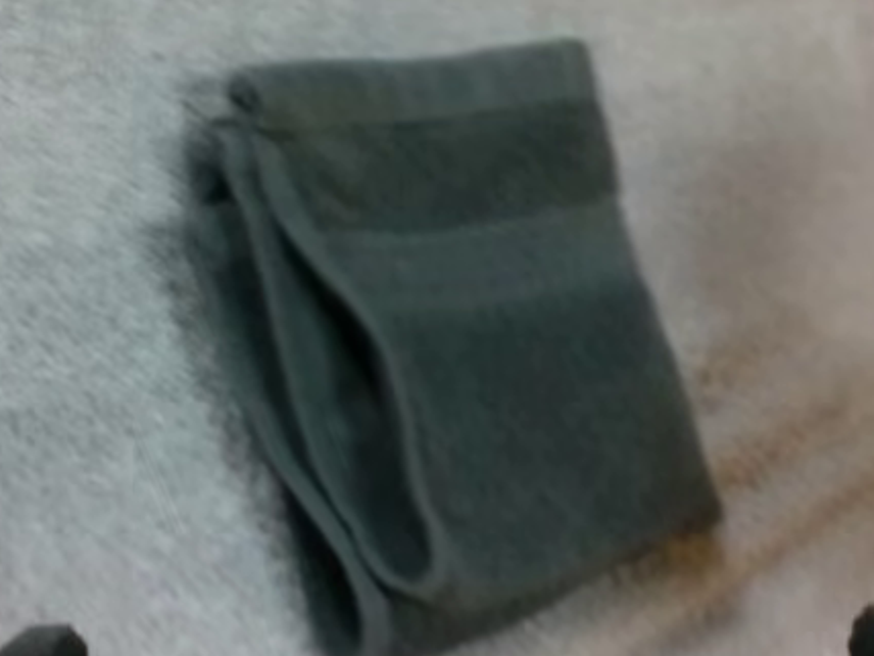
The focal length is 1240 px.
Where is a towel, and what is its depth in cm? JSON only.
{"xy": [456, 332], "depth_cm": 34.0}
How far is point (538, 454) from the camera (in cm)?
35.2
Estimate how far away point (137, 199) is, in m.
0.327
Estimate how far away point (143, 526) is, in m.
0.298
